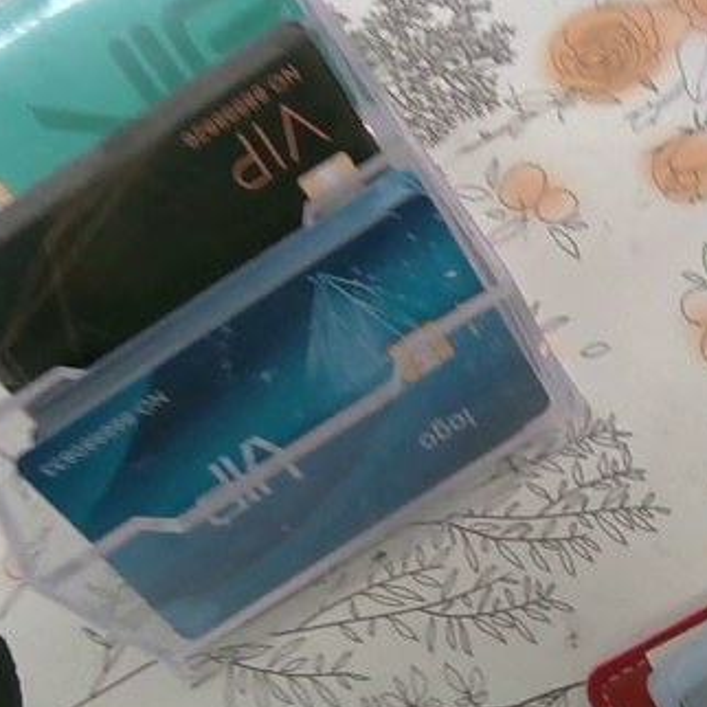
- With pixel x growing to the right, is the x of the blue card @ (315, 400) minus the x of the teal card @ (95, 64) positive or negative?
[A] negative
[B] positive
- B
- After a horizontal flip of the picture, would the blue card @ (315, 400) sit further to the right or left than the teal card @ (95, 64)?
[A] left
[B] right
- A
